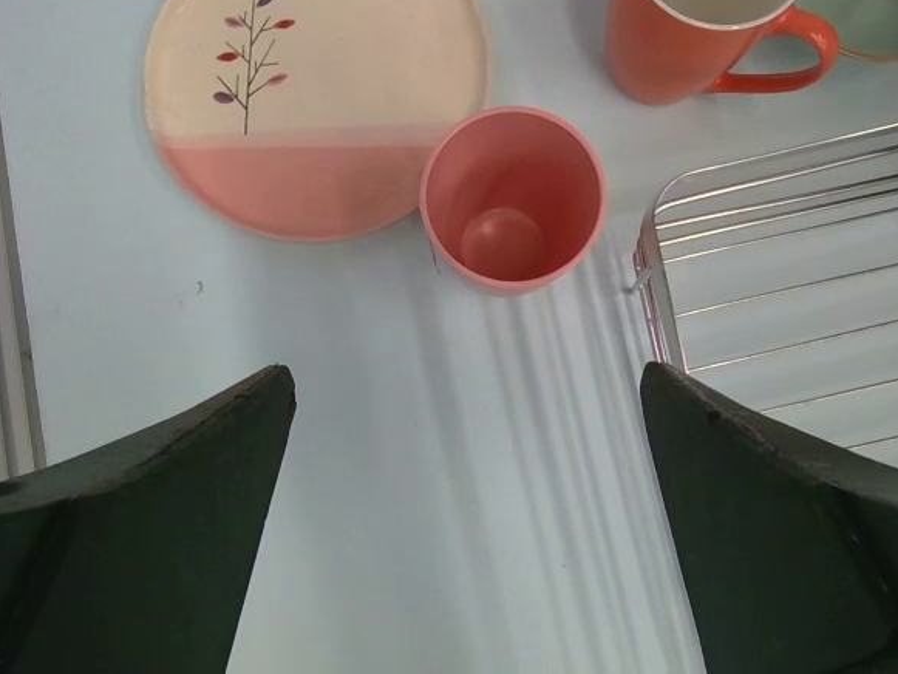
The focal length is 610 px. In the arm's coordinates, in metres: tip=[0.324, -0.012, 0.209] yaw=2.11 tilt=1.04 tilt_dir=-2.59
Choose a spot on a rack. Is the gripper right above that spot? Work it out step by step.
Rack: at (798, 271)
Going straight down, the gripper lands at: (478, 393)
Offset right in the image ≈ 0.189 m
Offset up in the image ≈ 0.069 m
Image right, in the arm's axes = (cos(yaw), sin(yaw)) = (cos(2.11), sin(2.11)) = (-0.513, 0.858)
Image up, in the arm's axes = (-sin(yaw), cos(yaw)) = (-0.858, -0.513)
Move = offset right × image right + offset up × image up = 0.189 × (-0.513, 0.858) + 0.069 × (-0.858, -0.513) = (-0.156, 0.127) m
Goal = tip + move = (0.324, -0.012) + (-0.156, 0.127) = (0.168, 0.115) m
Distance to move = √((-0.156)² + 0.127²) = 0.201 m
Lined up (within 0.02 m)? 0.201 ≥ 0.02, so no
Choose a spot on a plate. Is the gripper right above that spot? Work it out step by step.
Plate: at (314, 62)
Going straight down, the gripper lands at: (478, 393)
Offset right in the image ≈ -0.098 m
Offset up in the image ≈ 0.198 m
Image right, in the arm's axes = (cos(yaw), sin(yaw)) = (cos(2.11), sin(2.11)) = (-0.513, 0.858)
Image up, in the arm's axes = (-sin(yaw), cos(yaw)) = (-0.858, -0.513)
Move = offset right × image right + offset up × image up = -0.098 × (-0.513, 0.858) + 0.198 × (-0.858, -0.513) = (-0.120, -0.186) m
Goal = tip + move = (0.324, -0.012) + (-0.120, -0.186) = (0.204, -0.198) m
Distance to move = √((-0.120)² + (-0.186)²) = 0.221 m
Lined up (within 0.02 m)? 0.221 ≥ 0.02, so no
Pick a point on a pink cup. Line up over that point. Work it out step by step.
Pink cup: at (513, 195)
Going straight down, the gripper lands at: (478, 393)
Offset right in the image ≈ 0.022 m
Offset up in the image ≈ 0.108 m
Image right, in the arm's axes = (cos(yaw), sin(yaw)) = (cos(2.11), sin(2.11)) = (-0.513, 0.858)
Image up, in the arm's axes = (-sin(yaw), cos(yaw)) = (-0.858, -0.513)
Move = offset right × image right + offset up × image up = 0.022 × (-0.513, 0.858) + 0.108 × (-0.858, -0.513) = (-0.104, -0.037) m
Goal = tip + move = (0.324, -0.012) + (-0.104, -0.037) = (0.220, -0.049) m
Distance to move = √((-0.104)² + (-0.037)²) = 0.110 m
Lined up already (within 0.02 m)? 0.110 ≥ 0.02, so no
